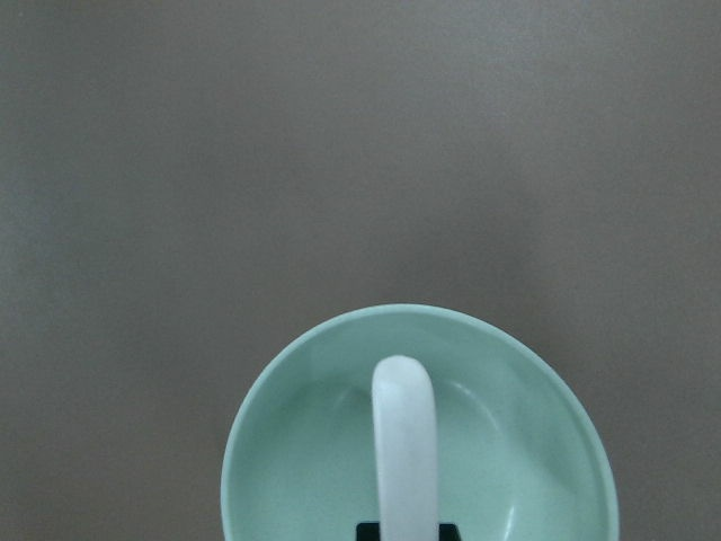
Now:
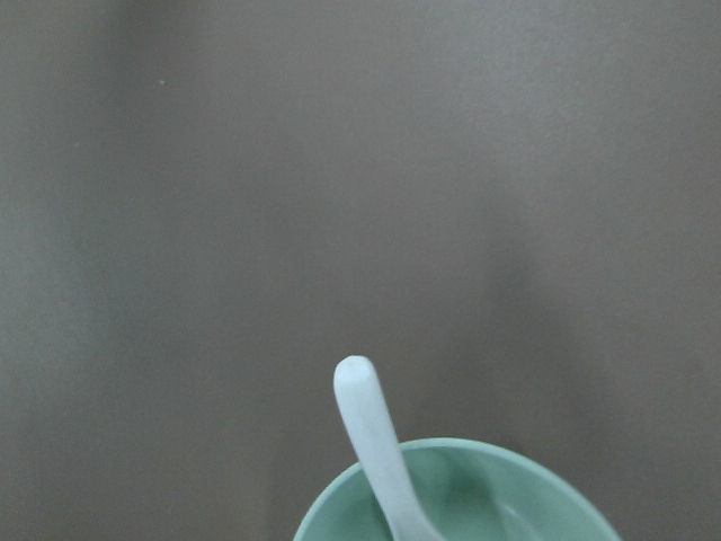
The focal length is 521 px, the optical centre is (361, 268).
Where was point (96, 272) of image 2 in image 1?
[38, 154]
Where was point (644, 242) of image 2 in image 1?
[621, 134]
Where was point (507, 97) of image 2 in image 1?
out of view
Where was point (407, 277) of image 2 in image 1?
[373, 165]
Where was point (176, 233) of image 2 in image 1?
[127, 114]
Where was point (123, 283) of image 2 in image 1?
[67, 166]
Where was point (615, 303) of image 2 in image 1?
[586, 195]
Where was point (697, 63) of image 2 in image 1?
out of view
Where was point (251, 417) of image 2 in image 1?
[201, 308]
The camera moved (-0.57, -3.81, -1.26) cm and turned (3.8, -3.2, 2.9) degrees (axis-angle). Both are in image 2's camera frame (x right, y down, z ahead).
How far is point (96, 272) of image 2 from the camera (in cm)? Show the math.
In image 1: (38, 154)
Lens distortion: small
Corrected for the turn = (38, 154) rotated by (-3.8, 3.2, -2.9) degrees = (76, 208)
Parallax in y = 208 - 272 = -64 px
Pixels from centre = 208 - 268 = -60 px
Depth = (focal length × move down - pixels from centre × move ahead) / parallax = (521 × (-3.81) - (-60) × (-1.26)) / (-64) = (-1985.01 - 75.6) / (-64) = -2060.61 / (-64) = 32.2 cm
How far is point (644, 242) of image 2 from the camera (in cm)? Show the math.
In image 1: (621, 134)
Lens distortion: small
Corrected for the turn = (621, 134) rotated by (-3.8, 3.2, -2.9) degrees = (647, 153)
Parallax in y = 153 - 242 = -89 px
Pixels from centre = 153 - 268 = -115 px
Depth = (focal length × move down - pixels from centre × move ahead) / parallax = (521 × (-3.81) - (-115) × (-1.26)) / (-89) = (-1985.01 - 144.9) / (-89) = -2129.91 / (-89) = 23.9 cm
